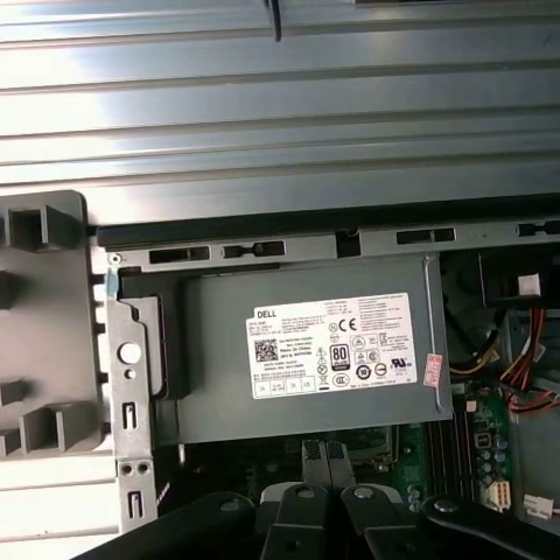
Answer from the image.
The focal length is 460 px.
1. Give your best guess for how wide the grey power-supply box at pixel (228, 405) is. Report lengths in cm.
7.8
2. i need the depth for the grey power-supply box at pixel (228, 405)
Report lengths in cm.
21.3
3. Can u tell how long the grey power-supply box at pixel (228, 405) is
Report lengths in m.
0.121
